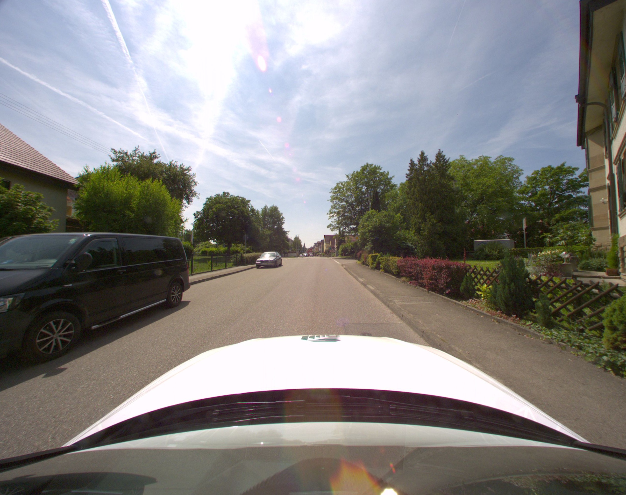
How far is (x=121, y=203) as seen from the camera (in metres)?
14.9

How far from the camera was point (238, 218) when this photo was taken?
103 feet

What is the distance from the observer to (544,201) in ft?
112

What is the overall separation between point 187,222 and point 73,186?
6.86 meters

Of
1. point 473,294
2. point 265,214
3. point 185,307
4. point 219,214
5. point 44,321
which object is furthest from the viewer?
point 265,214

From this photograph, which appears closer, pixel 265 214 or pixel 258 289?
pixel 258 289

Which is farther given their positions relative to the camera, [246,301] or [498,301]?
[246,301]

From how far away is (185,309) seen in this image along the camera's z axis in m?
6.18

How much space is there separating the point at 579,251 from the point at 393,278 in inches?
399

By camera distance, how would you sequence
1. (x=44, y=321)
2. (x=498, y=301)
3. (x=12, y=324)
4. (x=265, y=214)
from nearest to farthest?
(x=12, y=324)
(x=44, y=321)
(x=498, y=301)
(x=265, y=214)

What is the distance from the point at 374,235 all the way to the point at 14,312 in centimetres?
1656

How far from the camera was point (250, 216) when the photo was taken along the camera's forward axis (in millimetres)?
35088

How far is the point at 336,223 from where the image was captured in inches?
1693

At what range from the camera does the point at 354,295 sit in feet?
25.0

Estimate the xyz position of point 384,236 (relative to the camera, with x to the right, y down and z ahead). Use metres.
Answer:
(4.86, -0.68, 16.92)

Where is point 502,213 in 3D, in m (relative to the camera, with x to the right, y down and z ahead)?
(20.77, -3.65, 26.25)

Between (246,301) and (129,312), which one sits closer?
(129,312)

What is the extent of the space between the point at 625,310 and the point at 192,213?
36891mm

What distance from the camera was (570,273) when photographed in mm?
8766

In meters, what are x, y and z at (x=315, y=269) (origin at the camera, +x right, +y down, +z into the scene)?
(-0.14, 1.74, 17.65)

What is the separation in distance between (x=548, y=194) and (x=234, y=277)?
4244 cm

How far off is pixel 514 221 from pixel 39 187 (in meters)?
40.7

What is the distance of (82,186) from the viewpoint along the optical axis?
15.1 m
